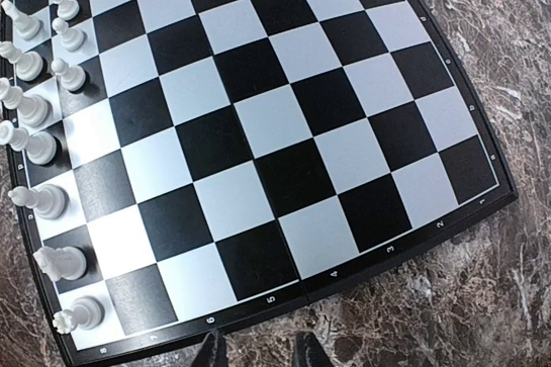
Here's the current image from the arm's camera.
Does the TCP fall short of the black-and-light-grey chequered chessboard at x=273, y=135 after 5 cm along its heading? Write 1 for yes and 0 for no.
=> 1
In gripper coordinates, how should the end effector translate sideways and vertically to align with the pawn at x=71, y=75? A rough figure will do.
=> left by 11 cm, up by 6 cm
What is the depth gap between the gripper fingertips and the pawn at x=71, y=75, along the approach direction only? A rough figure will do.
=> 12 cm
